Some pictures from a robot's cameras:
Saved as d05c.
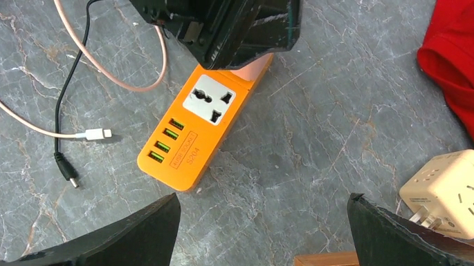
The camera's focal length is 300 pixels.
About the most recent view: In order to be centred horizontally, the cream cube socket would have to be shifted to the left.
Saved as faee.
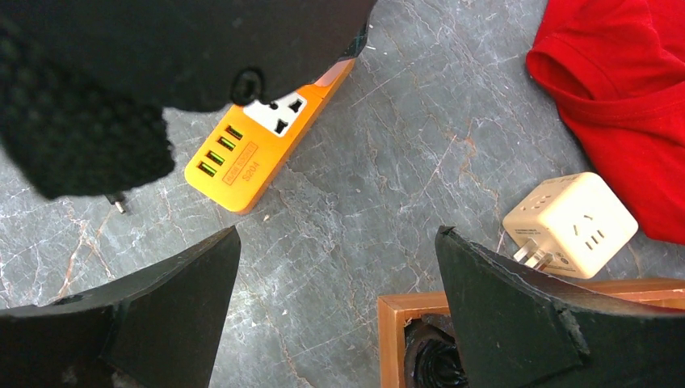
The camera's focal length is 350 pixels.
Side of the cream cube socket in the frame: right.
